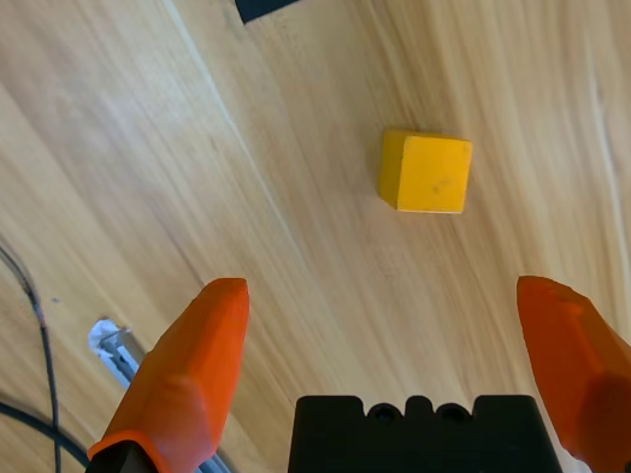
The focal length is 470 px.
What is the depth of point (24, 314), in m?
0.267
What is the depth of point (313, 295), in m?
0.306
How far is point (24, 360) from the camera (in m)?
0.276
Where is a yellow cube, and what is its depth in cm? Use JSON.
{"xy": [425, 170], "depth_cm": 25.5}
